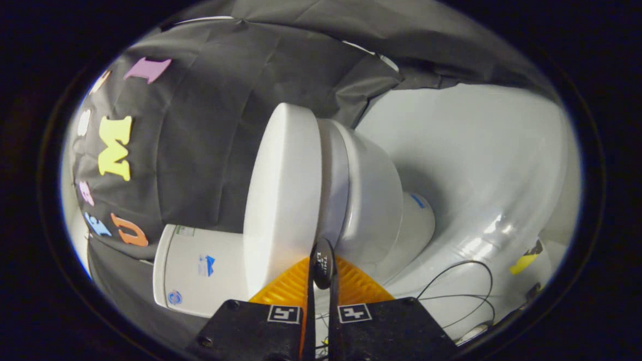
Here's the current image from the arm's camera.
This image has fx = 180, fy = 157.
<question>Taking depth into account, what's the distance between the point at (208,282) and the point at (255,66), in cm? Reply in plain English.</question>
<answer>The straight-line distance between the point at (208,282) and the point at (255,66) is 82.2 cm.</answer>
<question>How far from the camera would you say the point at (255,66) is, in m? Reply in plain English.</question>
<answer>From the lens, the point at (255,66) is about 0.483 m away.</answer>
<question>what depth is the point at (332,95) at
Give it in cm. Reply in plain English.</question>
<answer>From the lens, the point at (332,95) is about 65.6 cm away.</answer>
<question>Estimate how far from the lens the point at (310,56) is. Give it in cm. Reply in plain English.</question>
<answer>From the lens, the point at (310,56) is about 47.6 cm away.</answer>
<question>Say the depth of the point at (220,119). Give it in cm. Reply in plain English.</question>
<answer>From the viewpoint of this photo, the point at (220,119) is 59.0 cm away.</answer>
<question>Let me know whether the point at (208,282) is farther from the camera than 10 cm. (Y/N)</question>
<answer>Y</answer>
